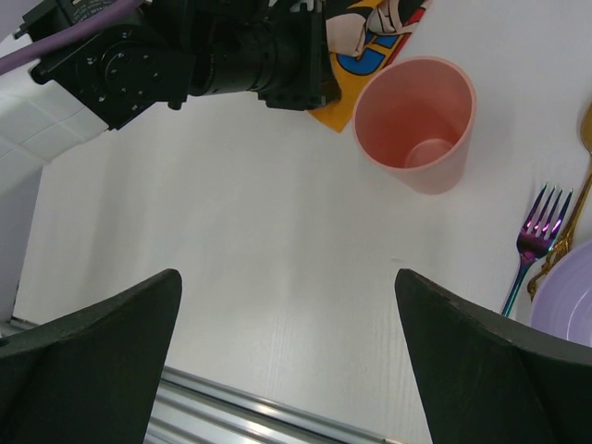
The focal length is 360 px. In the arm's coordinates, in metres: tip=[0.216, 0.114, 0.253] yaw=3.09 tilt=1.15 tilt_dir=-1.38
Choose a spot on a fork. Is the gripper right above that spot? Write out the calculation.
Fork: at (535, 238)
Where the gripper would land: (403, 292)
Gap right in the picture ≈ 0.118 m
Gap up in the picture ≈ 0.045 m
Picture right, in the arm's axes = (cos(yaw), sin(yaw)) = (cos(3.09), sin(3.09)) = (-0.999, 0.052)
Picture up, in the arm's axes = (-sin(yaw), cos(yaw)) = (-0.052, -0.999)
Move = gap right × picture right + gap up × picture up = 0.118 × (-0.999, 0.052) + 0.045 × (-0.052, -0.999) = (-0.120, -0.039) m
New position = tip + move = (0.216, 0.114) + (-0.120, -0.039) = (0.096, 0.075) m
Length of the move = √((-0.120)² + (-0.039)²) = 0.126 m
Lined up (within 0.02 m)? 0.126 ≥ 0.02, so no
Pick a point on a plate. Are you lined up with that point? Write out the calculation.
Plate: at (561, 307)
Where the gripper would land: (403, 292)
Gap right in the picture ≈ 0.130 m
Gap up in the picture ≈ -0.015 m
Picture right, in the arm's axes = (cos(yaw), sin(yaw)) = (cos(3.09), sin(3.09)) = (-0.999, 0.052)
Picture up, in the arm's axes = (-sin(yaw), cos(yaw)) = (-0.052, -0.999)
Move = gap right × picture right + gap up × picture up = 0.130 × (-0.999, 0.052) + (-0.015) × (-0.052, -0.999) = (-0.129, 0.022) m
New position = tip + move = (0.216, 0.114) + (-0.129, 0.022) = (0.087, 0.136) m
Length of the move = √((-0.129)² + 0.022²) = 0.131 m
Lined up (within 0.02 m)? 0.131 ≥ 0.02, so no
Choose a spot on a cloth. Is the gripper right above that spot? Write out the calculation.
Cloth: at (368, 31)
Where the gripper would land: (403, 292)
Gap right in the picture ≈ -0.018 m
Gap up in the picture ≈ 0.296 m
Picture right, in the arm's axes = (cos(yaw), sin(yaw)) = (cos(3.09), sin(3.09)) = (-0.999, 0.052)
Picture up, in the arm's axes = (-sin(yaw), cos(yaw)) = (-0.052, -0.999)
Move = gap right × picture right + gap up × picture up = -0.018 × (-0.999, 0.052) + 0.296 × (-0.052, -0.999) = (0.003, -0.297) m
New position = tip + move = (0.216, 0.114) + (0.003, -0.297) = (0.219, -0.183) m
Length of the move = √(0.003² + (-0.297)²) = 0.297 m
Lined up (within 0.02 m)? 0.297 ≥ 0.02, so no
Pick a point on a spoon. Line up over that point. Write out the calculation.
Spoon: at (564, 242)
Where the gripper would land: (403, 292)
Gap right in the picture ≈ 0.138 m
Gap up in the picture ≈ 0.039 m
Picture right, in the arm's axes = (cos(yaw), sin(yaw)) = (cos(3.09), sin(3.09)) = (-0.999, 0.052)
Picture up, in the arm's axes = (-sin(yaw), cos(yaw)) = (-0.052, -0.999)
Move = gap right × picture right + gap up × picture up = 0.138 × (-0.999, 0.052) + 0.039 × (-0.052, -0.999) = (-0.140, -0.032) m
New position = tip + move = (0.216, 0.114) + (-0.140, -0.032) = (0.076, 0.082) m
Length of the move = √((-0.140)² + (-0.032)²) = 0.144 m
Lined up already (within 0.02 m)? 0.144 ≥ 0.02, so no
